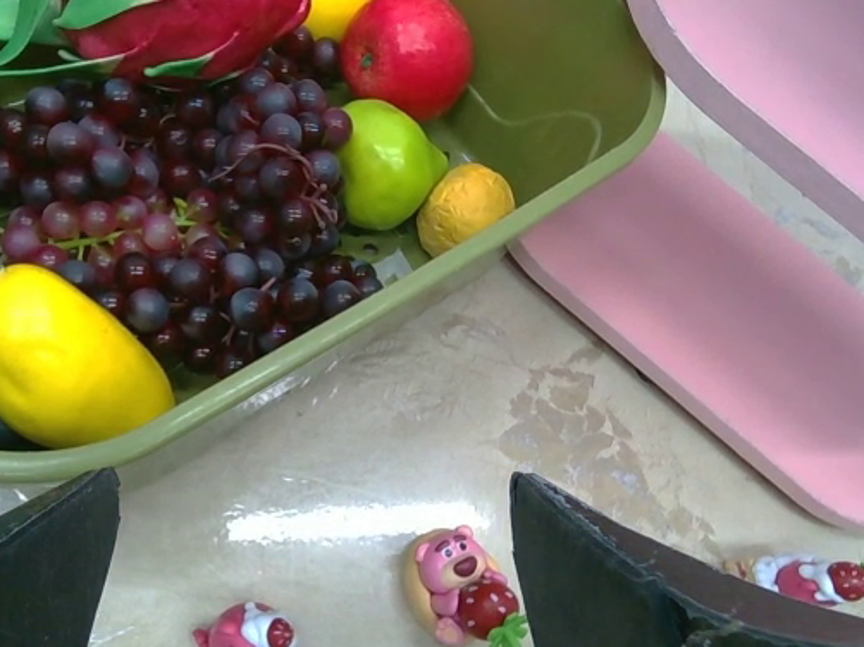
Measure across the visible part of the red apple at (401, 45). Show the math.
Physical size ≈ 7.8 cm
Edge pixels: (348, 25), (470, 71)
Apparent size = √((470 − 348)² + (71 − 25)²) = 130 px
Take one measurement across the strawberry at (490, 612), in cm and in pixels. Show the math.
Physical size ≈ 3.7 cm
Edge pixels: (464, 586), (520, 642)
Apparent size = √((520 − 464)² + (642 − 586)²) = 79 px
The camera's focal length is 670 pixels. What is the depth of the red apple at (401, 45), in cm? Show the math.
Distance from the camera = focal length × physical size / apparent size = 670 × 7.8 / 130 = 40.2 cm
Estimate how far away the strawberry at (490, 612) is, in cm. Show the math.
Distance from the camera = focal length × physical size / apparent size = 670 × 3.7 / 79 = 31.4 cm
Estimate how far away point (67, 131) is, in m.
0.312
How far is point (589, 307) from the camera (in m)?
0.439
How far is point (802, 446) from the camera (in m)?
0.439
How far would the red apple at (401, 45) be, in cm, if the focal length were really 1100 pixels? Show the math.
Distance from the camera = focal length × physical size / apparent size = 1100 × 7.8 / 130 = 66.0 cm
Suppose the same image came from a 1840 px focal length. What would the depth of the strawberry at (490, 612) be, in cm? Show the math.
Distance from the camera = focal length × physical size / apparent size = 1840 × 3.7 / 79 = 86.2 cm
